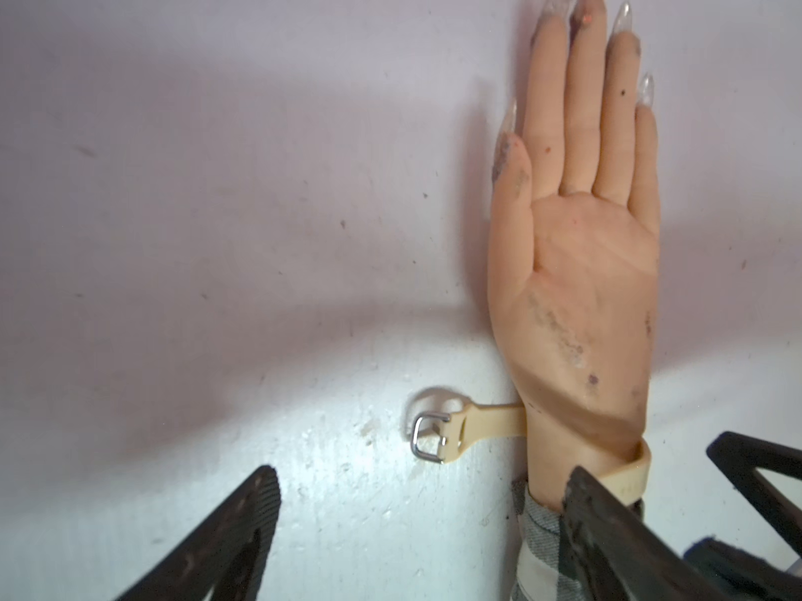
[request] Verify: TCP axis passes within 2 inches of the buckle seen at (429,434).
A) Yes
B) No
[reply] A
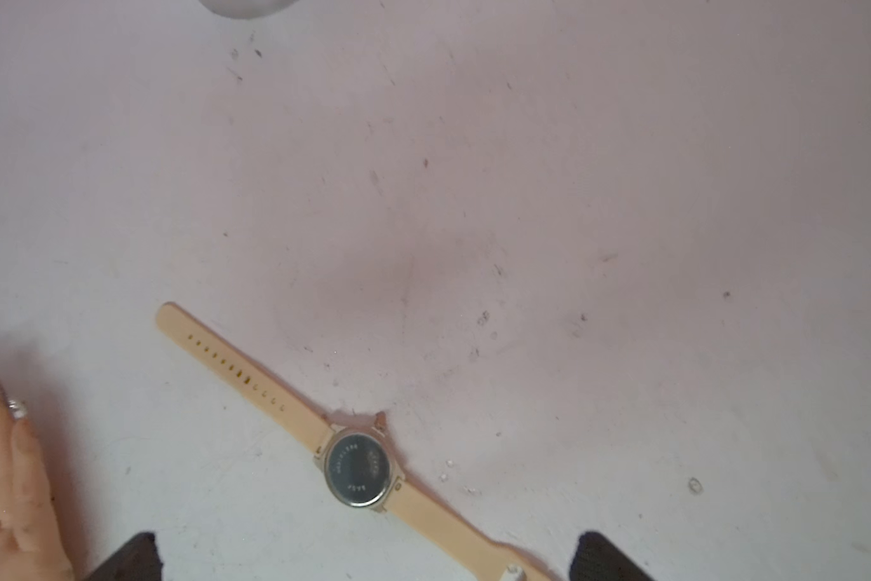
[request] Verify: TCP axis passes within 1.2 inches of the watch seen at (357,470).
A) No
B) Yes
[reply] A
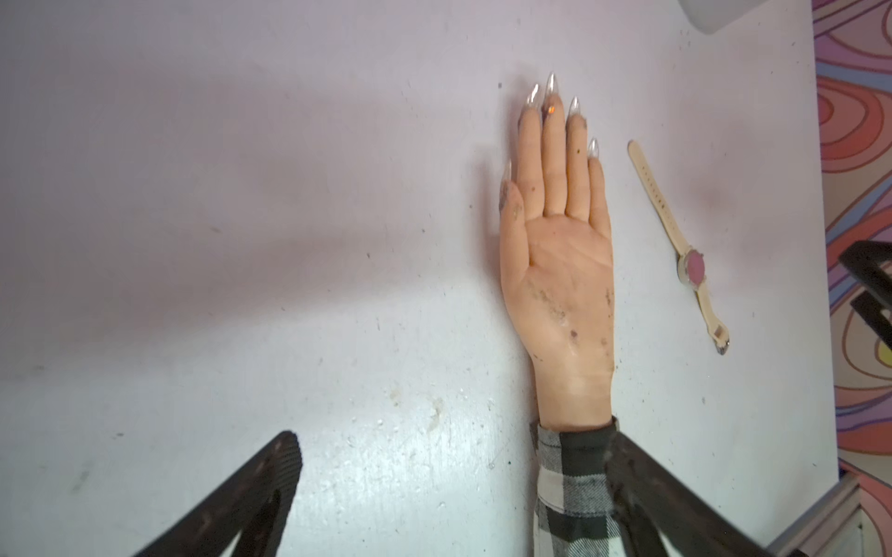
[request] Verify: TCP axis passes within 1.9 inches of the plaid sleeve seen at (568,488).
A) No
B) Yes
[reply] A
